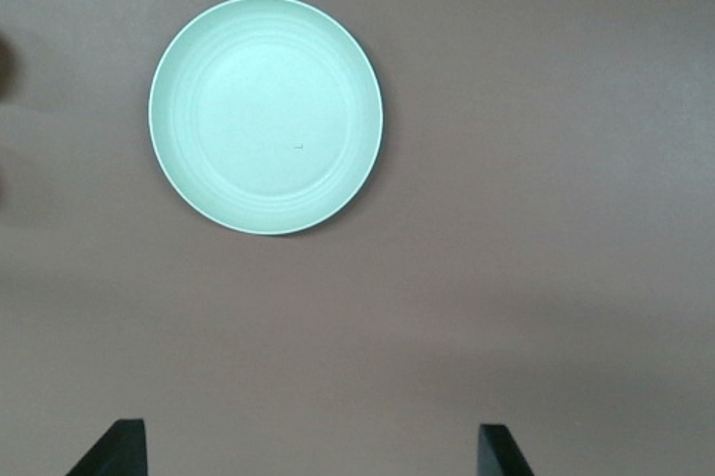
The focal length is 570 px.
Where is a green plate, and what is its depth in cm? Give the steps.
Location: (268, 111)
Opposite edges: (150, 114), (382, 114)
Apparent size = 382 - 150 = 232 px
True size ≈ 22.6 cm
Distance from the camera = focal length * true size / apparent size = 570 * 22.6 / 232 = 55.5 cm
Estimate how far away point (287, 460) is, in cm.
62.8
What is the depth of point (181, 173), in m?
0.566
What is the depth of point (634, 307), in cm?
58.8
